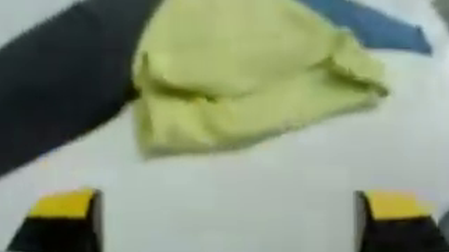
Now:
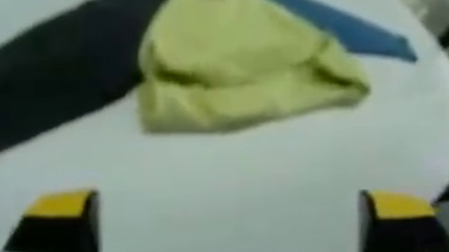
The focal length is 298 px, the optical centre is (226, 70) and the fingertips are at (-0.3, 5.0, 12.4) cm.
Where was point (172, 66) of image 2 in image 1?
[170, 78]
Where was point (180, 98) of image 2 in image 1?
[180, 115]
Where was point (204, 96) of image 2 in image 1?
[207, 111]
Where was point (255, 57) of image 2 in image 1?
[265, 60]
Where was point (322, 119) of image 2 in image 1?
[339, 128]
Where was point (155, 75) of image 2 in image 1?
[151, 90]
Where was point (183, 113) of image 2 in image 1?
[184, 132]
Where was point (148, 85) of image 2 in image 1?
[144, 102]
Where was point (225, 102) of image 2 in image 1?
[231, 116]
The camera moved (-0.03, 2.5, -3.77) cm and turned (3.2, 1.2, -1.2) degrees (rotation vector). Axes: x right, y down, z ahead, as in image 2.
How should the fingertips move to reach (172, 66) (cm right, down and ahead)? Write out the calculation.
In image 1: (170, 78)
Lens distortion: small
Without the rotation = (170, 78) rotated by (-3.2, -1.2, 1.2) degrees = (163, 94)
Parallax in y = 94 - 66 = 28 px
Pixels from centre = 94 - 70 = 24 px
Depth = (focal length · move down - pixels from centre · move ahead) / parallax = (298 · 2.5 - 24 · (-3.77)) / 28 = (745 - (-90.48)) / 28 = 835.48 / 28 = 29.8 cm
Right of the camera = (x - centre x) · depth / focal length = (172 - 226) · 29.8 / 298 = -5.4 cm
Down from the camera = (y - centre y) · depth / focal length = (66 - 70) · 29.8 / 298 = -0.4 cm
From the fingertips = (right, down, depth) - fingertips = (-5.4, -0.4, 29.8) - (-0.3, 5.0, 12.4) = (-5.1, -5.4, 17.4) cm
Between the fingers? no
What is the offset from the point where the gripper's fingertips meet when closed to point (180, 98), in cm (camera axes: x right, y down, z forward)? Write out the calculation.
In image 1: (180, 115)
Lens distortion: small
Without the rotation = (180, 115) rotated by (-3.2, -1.2, 1.2) degrees = (172, 131)
Parallax in y = 131 - 98 = 33 px
Pixels from centre = 131 - 70 = 61 px
Depth = (focal length · move down - pixels from centre · move ahead) / parallax = (298 · 2.5 - 61 · (-3.77)) / 33 = (745 - (-229.97)) / 33 = 974.97 / 33 = 29.5 cm
Right of the camera = (x - centre x) · depth / focal length = (180 - 226) · 29.5 / 298 = -4.6 cm
Down from the camera = (y - centre y) · depth / focal length = (98 - 70) · 29.5 / 298 = 2.8 cm
From the fingertips = (right, down, depth) - fingertips = (-4.6, 2.8, 29.5) - (-0.3, 5.0, 12.4) = (-4.3, -2.2, 17.1) cm
Between the fingers? no
